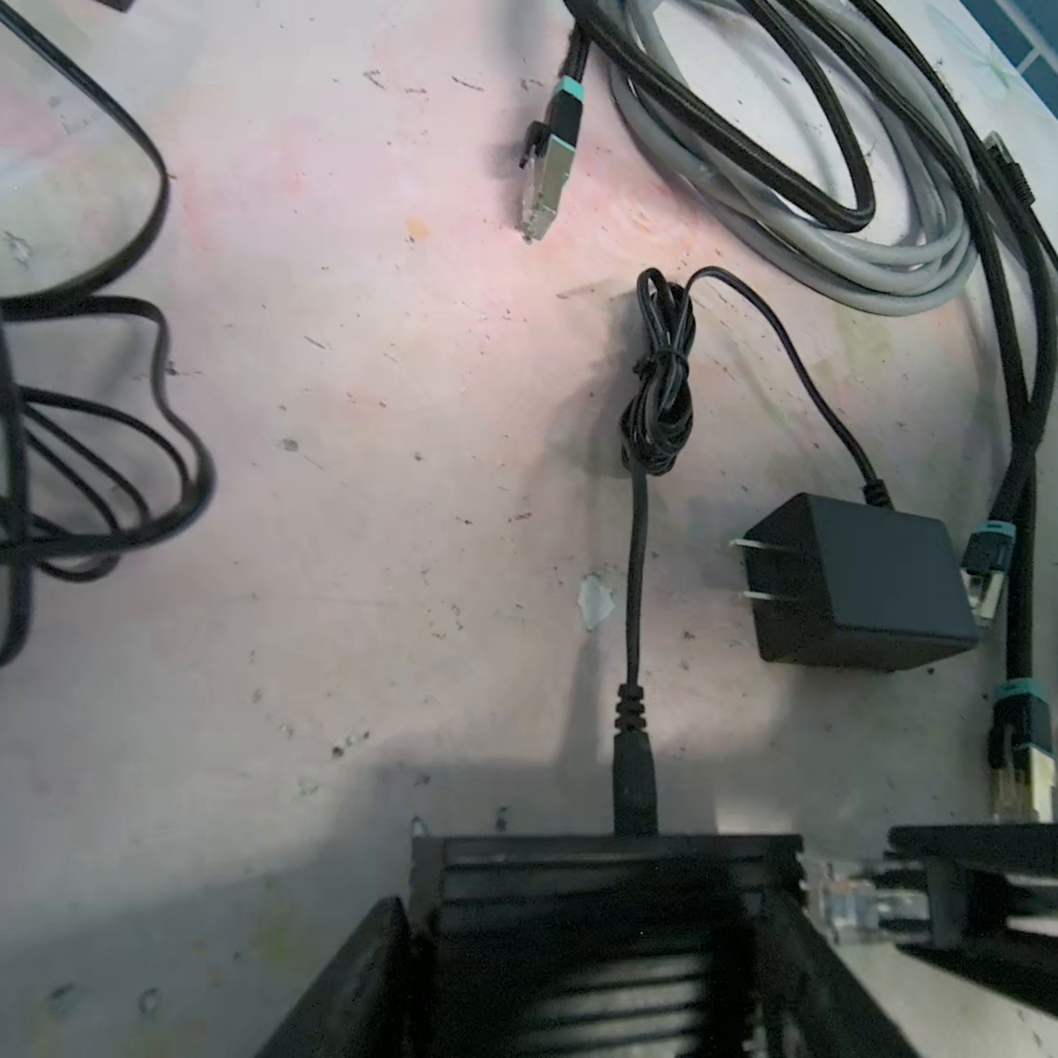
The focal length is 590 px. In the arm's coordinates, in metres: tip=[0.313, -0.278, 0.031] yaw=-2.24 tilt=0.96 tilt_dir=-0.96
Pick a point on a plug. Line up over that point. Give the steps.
Plug: at (848, 902)
Spot straight below the gripper: (572, 922)
Gap right in the picture: about 0.042 m
Gap up in the picture: about 0.002 m
Picture right, in the arm's axes = (cos(yaw), sin(yaw)) = (cos(-2.24), sin(-2.24)) = (-0.620, -0.784)
Picture up, in the arm's axes = (-sin(yaw), cos(yaw)) = (0.784, -0.620)
Move = gap right * picture right + gap up * picture up = 0.042 * (-0.620, -0.784) + 0.002 * (0.784, -0.620) = (-0.024, -0.034) m
New position = tip + move = (0.313, -0.278) + (-0.024, -0.034) = (0.289, -0.312) m
Length of the move = sqrt((-0.024)^2 + (-0.034)^2) = 0.042 m
Already lined up (within 0.02 m)? 0.042 >= 0.02, so no
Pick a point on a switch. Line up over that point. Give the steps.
Switch: at (606, 871)
Spot straight below the gripper: (572, 922)
Gap right in the picture: about 0.004 m
Gap up in the picture: about 0.007 m
Picture right, in the arm's axes = (cos(yaw), sin(yaw)) = (cos(-2.24), sin(-2.24)) = (-0.620, -0.784)
Picture up, in the arm's axes = (-sin(yaw), cos(yaw)) = (0.784, -0.620)
Move = gap right * picture right + gap up * picture up = 0.004 * (-0.620, -0.784) + 0.007 * (0.784, -0.620) = (0.003, -0.007) m
New position = tip + move = (0.313, -0.278) + (0.003, -0.007) = (0.316, -0.285) m
Length of the move = sqrt(0.003^2 + (-0.007)^2) = 0.008 m
Already lined up (within 0.02 m)? 0.008 < 0.02, so yes
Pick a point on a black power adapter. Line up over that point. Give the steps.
Black power adapter: at (863, 587)
Spot straight below the gripper: (572, 922)
Gap right in the picture: about 0.072 m
Gap up in the picture: about 0.062 m
Picture right, in the arm's axes = (cos(yaw), sin(yaw)) = (cos(-2.24), sin(-2.24)) = (-0.620, -0.784)
Picture up, in the arm's axes = (-sin(yaw), cos(yaw)) = (0.784, -0.620)
Move = gap right * picture right + gap up * picture up = 0.072 * (-0.620, -0.784) + 0.062 * (0.784, -0.620) = (0.004, -0.095) m
New position = tip + move = (0.313, -0.278) + (0.004, -0.095) = (0.317, -0.373) m
Length of the move = sqrt(0.004^2 + (-0.095)^2) = 0.095 m
Already lined up (within 0.02 m)? 0.095 >= 0.02, so no
